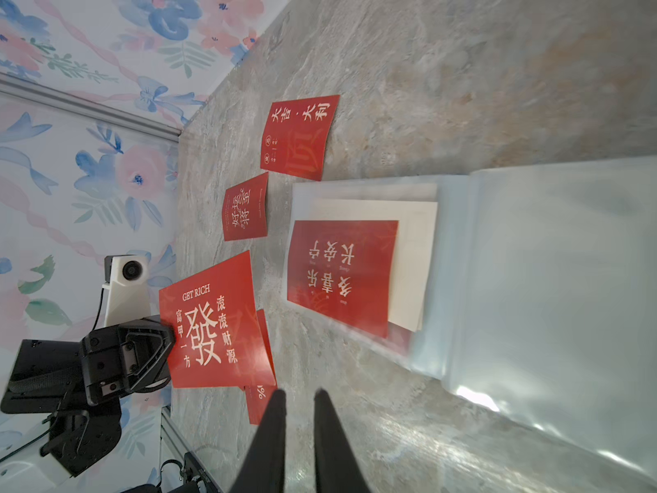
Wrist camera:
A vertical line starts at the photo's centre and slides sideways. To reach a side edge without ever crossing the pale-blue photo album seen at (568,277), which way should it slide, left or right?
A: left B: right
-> A
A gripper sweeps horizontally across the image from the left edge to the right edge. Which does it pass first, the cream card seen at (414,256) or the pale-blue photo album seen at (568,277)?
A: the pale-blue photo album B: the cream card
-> B
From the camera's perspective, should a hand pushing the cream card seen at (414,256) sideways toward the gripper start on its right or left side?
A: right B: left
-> A
